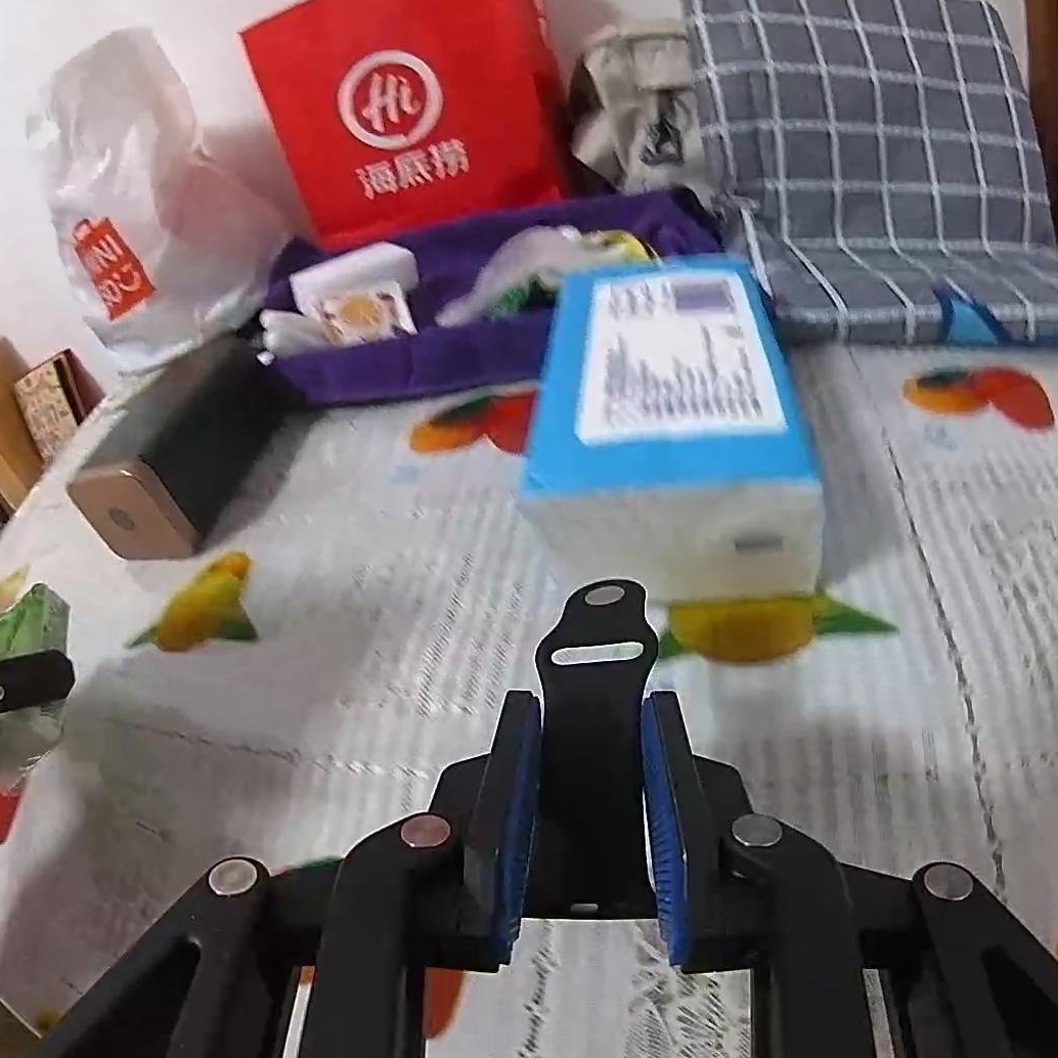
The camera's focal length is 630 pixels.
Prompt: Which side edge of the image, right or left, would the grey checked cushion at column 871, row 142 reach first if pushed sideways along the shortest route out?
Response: right

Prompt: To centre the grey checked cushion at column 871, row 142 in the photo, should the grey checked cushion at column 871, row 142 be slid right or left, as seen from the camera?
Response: left

